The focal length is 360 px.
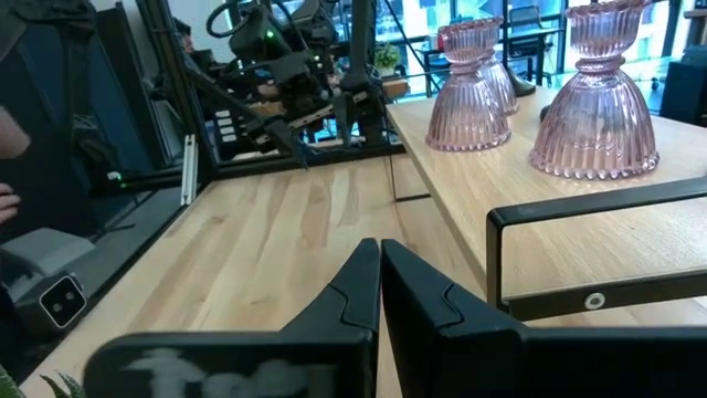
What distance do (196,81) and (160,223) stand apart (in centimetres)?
28.4

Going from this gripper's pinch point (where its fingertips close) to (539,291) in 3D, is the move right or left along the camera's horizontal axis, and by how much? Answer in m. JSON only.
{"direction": "right", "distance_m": 0.059}

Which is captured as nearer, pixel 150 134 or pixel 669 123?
pixel 669 123

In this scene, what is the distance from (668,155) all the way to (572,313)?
0.154 metres

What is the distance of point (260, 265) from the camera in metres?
0.446

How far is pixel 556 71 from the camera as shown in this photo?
14.961 feet

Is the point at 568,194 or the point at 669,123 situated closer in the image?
the point at 568,194

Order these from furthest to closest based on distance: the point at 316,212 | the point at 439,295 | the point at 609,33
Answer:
the point at 316,212 > the point at 609,33 > the point at 439,295

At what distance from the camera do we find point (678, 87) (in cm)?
292.7

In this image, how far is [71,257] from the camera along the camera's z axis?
0.555 meters

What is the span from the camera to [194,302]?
39.7cm

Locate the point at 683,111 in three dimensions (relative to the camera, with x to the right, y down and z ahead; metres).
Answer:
(2.704, -0.709, 2.901)

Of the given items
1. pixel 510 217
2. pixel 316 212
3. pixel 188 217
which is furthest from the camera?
pixel 188 217

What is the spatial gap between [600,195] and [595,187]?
0.288ft

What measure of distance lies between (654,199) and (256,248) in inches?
17.23

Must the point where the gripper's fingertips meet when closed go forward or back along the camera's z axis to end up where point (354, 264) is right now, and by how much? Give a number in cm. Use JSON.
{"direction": "back", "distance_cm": 2.4}

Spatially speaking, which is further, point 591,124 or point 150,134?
point 150,134

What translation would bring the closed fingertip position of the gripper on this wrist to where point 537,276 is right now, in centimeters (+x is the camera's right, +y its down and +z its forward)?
(6.2, 1.2, 3.0)

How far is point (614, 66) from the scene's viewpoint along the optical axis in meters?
0.199

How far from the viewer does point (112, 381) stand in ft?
0.109

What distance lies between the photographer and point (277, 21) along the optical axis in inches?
19.48

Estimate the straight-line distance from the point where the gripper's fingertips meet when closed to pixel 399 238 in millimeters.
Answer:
350

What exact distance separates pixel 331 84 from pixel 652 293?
0.456 m

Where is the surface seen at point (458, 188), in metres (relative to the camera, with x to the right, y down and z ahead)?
(0.066, -0.006, 0.222)

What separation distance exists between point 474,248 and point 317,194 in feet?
1.572

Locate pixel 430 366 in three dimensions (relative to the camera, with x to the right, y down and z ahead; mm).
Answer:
(14, 30, 65)

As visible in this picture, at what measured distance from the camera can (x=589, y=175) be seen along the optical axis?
20.5 centimetres
